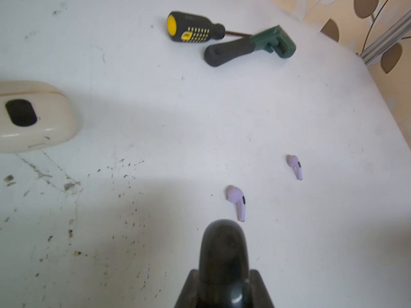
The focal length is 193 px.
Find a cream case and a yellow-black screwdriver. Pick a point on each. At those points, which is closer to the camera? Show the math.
Cream case: at (16, 116), depth ≈ 12.1 cm
Yellow-black screwdriver: at (194, 28), depth ≈ 24.0 cm
Compare the depths: 12.1 < 24.0
Closer: cream case
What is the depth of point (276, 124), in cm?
28.8
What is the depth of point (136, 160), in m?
0.169
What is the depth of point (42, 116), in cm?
12.8
